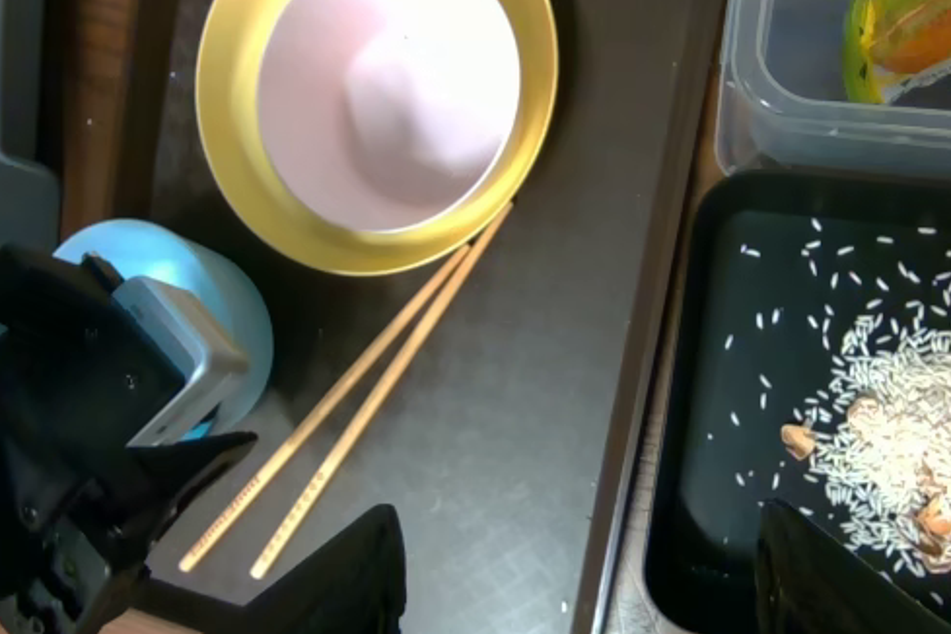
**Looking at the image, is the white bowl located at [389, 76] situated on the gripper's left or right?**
Left.

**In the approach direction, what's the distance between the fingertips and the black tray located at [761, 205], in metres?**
0.202 metres.

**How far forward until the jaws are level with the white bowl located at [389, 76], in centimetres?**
25.9 centimetres.

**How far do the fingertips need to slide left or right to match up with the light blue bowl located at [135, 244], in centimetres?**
Left: 20.4 centimetres.

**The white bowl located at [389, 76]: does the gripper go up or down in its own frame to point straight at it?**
Up.

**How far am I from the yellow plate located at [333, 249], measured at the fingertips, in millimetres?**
254 millimetres.

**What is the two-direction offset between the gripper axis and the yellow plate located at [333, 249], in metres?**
Left: 0.116 metres / down: 0.023 metres.

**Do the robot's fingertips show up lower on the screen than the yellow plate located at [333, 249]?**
Yes.

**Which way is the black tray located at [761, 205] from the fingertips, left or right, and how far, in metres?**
Right: 0.083 metres.

